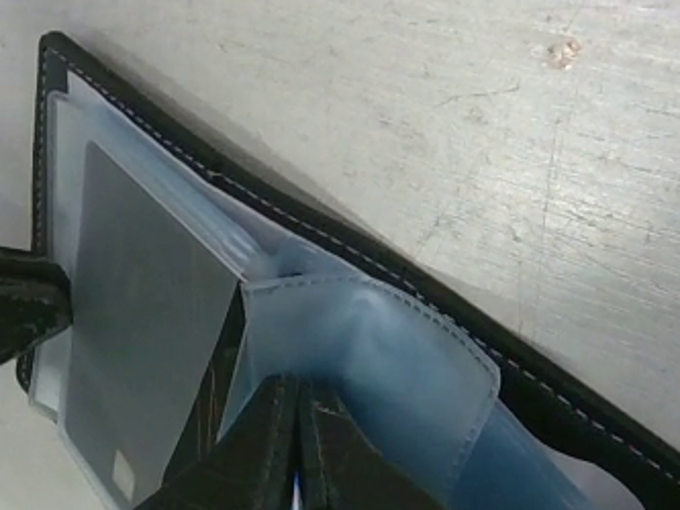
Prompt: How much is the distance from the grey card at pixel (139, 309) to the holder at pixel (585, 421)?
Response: Approx. 0.093 m

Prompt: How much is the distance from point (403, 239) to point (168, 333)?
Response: Approx. 0.056 m

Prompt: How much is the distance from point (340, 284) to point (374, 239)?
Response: Approx. 0.010 m

